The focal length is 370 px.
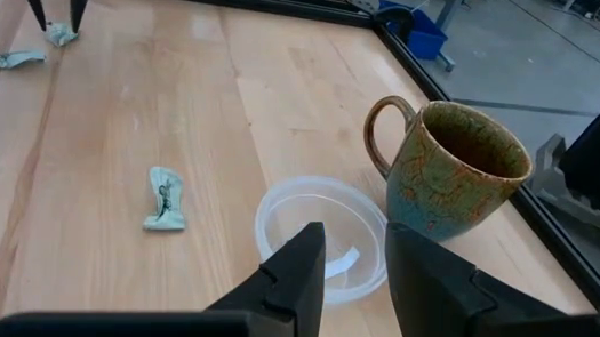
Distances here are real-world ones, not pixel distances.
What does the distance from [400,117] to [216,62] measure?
25.8 cm

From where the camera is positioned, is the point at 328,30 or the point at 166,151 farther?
the point at 328,30

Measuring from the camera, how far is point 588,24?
217.83 inches

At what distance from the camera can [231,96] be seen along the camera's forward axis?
441 millimetres

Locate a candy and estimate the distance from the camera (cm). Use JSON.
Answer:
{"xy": [165, 203], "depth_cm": 30.2}

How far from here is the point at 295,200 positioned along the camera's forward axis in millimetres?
294

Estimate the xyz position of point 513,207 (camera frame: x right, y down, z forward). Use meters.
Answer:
(0.255, 0.046, 0.422)

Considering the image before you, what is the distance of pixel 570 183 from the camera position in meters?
1.820

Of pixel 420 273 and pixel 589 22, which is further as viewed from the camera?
pixel 589 22

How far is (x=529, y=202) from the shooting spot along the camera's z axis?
16.18 inches

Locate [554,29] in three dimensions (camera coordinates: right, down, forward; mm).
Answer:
(3455, -1893, 4784)

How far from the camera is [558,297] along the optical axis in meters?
0.338

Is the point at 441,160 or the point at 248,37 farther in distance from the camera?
the point at 248,37

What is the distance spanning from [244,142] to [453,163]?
0.213 metres

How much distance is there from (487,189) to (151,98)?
1.118ft

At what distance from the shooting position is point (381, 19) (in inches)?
28.24

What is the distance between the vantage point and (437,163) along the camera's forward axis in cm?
27.2

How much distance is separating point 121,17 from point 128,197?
0.327 m
